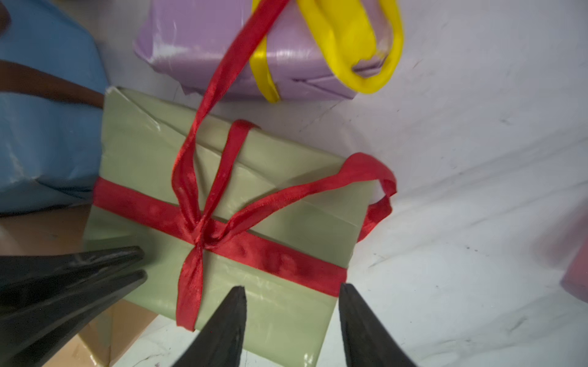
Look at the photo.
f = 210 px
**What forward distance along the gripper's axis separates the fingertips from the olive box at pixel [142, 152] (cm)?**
5.8 centimetres

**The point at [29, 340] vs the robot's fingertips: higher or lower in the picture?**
Lower

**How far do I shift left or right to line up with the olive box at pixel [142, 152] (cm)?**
Left 9.3 centimetres

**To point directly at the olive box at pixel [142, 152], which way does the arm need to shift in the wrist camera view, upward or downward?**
Up

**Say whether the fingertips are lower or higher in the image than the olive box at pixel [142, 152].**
Lower

